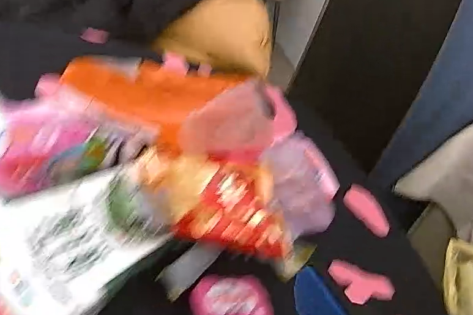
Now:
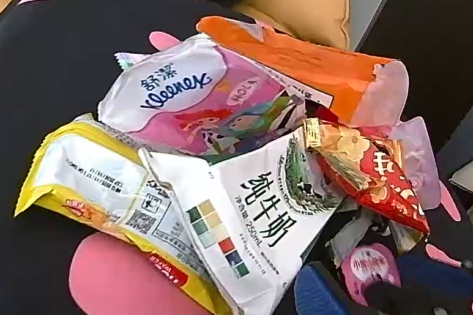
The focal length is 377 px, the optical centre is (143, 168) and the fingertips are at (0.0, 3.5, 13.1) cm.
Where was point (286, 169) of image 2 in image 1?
[106, 205]
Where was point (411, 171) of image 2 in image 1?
[290, 192]
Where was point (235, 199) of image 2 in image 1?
[26, 238]
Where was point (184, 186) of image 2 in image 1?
out of view
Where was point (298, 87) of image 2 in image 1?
[130, 123]
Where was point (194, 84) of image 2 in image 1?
[0, 135]
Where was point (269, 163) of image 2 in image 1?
[78, 202]
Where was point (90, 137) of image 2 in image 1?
out of view
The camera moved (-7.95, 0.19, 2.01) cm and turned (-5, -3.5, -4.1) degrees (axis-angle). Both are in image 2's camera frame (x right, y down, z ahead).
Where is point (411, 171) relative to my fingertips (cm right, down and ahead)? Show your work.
Same point in image 1: (290, 192)
Lens distortion: too large to triangulate
Depth by eye ~ 23.8 cm
Right of the camera ~ 20.8 cm
Down from the camera ~ 0.3 cm
From the fingertips = (right, down, depth) - fingertips = (20.8, 0.3, 23.8) - (0.0, 3.5, 13.1) = (20.8, -3.2, 10.7) cm
Between the fingers? no
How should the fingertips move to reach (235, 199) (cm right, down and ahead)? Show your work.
Same point in image 1: (26, 238)
Lens distortion: small
Corrected for the turn = (26, 238) rotated by (5, 3.5, 4.1) degrees = (49, 196)
Parallax in x = 49 - 235 = -186 px
Pixels from centre = 49 - 143 = -94 px
Depth = (focal length * move right - pixels from centre * move ahead) / parallax = (377 * (-7.95) - (-94) * 2.01) / (-186) = (-2997.15 - (-188.94)) / (-186) = -2808.21 / (-186) = 15.1 cm
Right of the camera = (x - centre x) * depth / focal length = (235 - 143) * 15.1 / 377 = 3.7 cm
Down from the camera = (y - centre y) * depth / focal length = (199 - 168) * 15.1 / 377 = 1.2 cm
From the fingertips = (right, down, depth) - fingertips = (3.7, 1.2, 15.1) - (0.0, 3.5, 13.1) = (3.7, -2.3, 2.0) cm
Between the fingers? no
